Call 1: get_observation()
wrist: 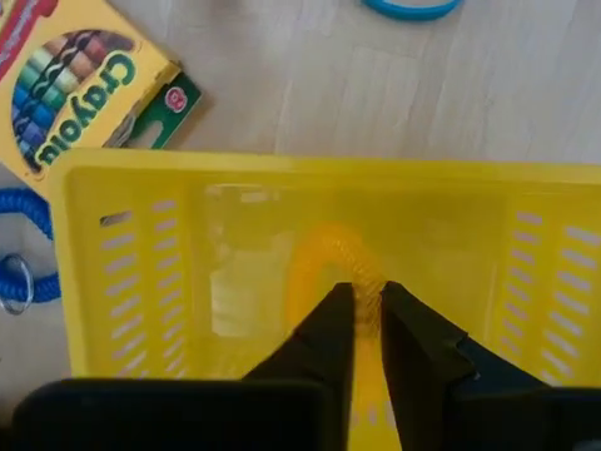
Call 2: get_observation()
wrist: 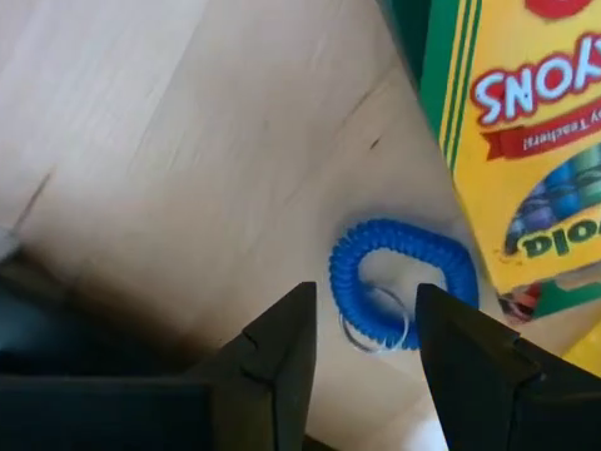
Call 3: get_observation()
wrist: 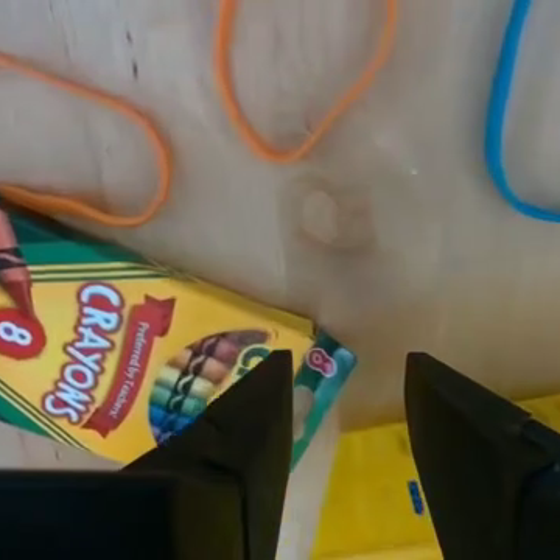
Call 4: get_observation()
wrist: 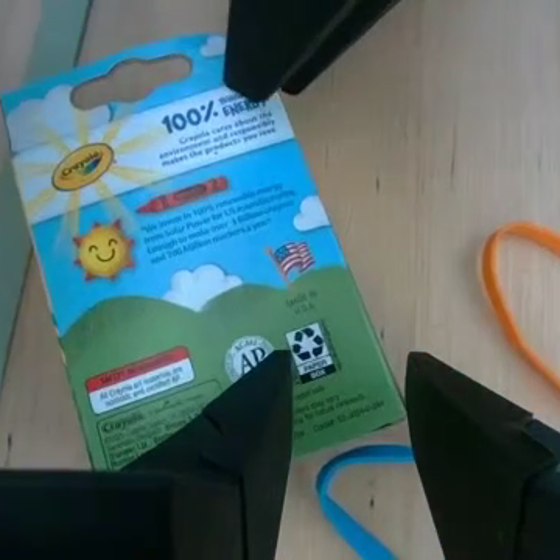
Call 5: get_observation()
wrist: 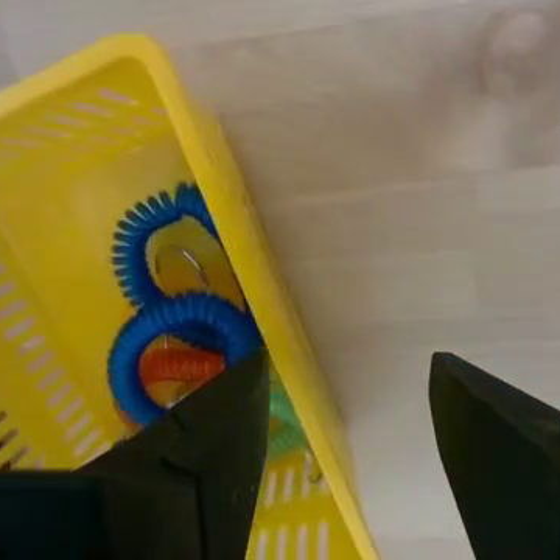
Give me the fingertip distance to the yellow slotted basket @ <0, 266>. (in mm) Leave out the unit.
141
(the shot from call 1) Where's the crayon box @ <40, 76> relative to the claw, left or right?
left
